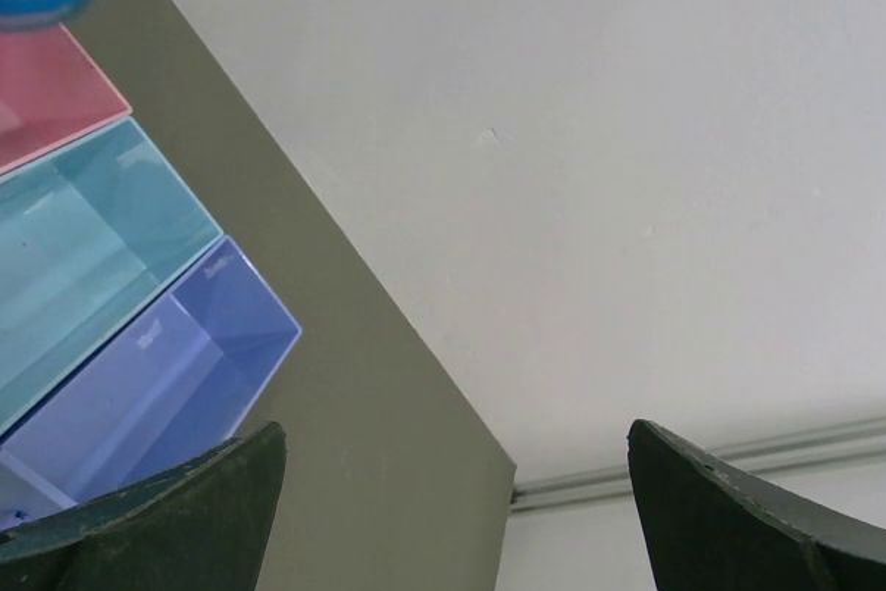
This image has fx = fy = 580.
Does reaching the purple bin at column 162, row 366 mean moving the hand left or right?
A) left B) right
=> A)
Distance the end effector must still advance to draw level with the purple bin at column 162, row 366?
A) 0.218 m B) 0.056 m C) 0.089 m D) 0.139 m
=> D)
